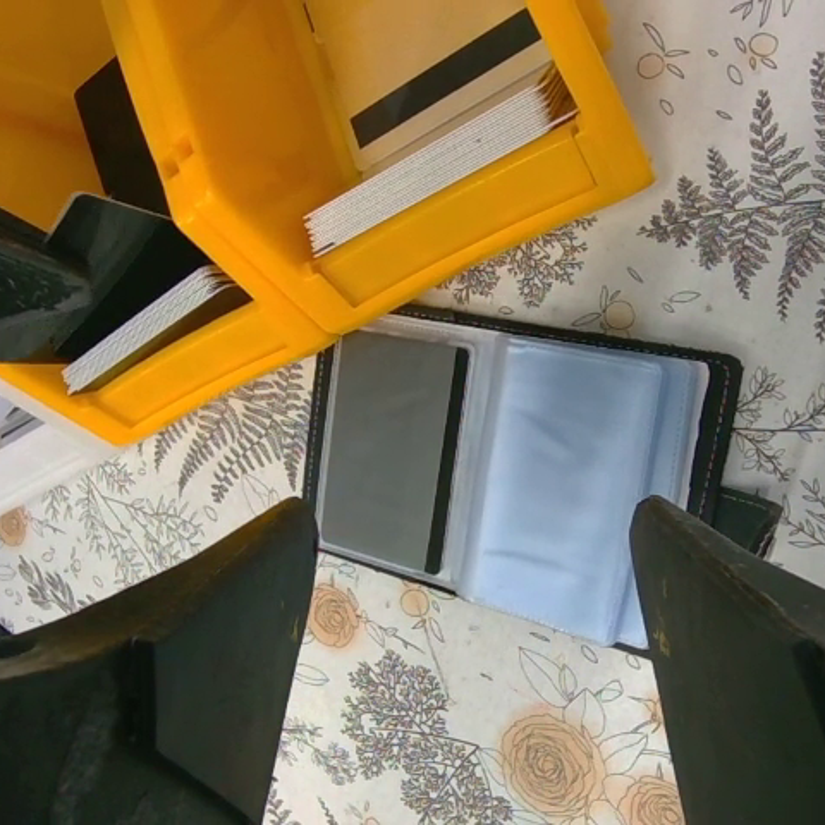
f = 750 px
If the card holder at (x=588, y=421) were slid sideways to the farther side edge of the photo, which edge would it reach, right or left?
Answer:
Left.
Would you be wrong to say the card holder at (x=588, y=421) is in neither the centre nor the left of the picture?
Answer:
No.
